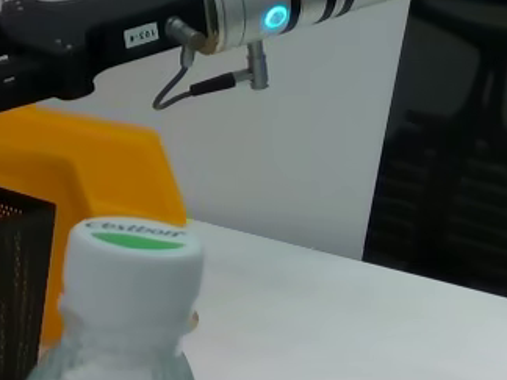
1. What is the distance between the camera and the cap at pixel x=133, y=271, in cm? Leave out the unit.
20.3
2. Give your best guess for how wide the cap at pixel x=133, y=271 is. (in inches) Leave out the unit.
1.2
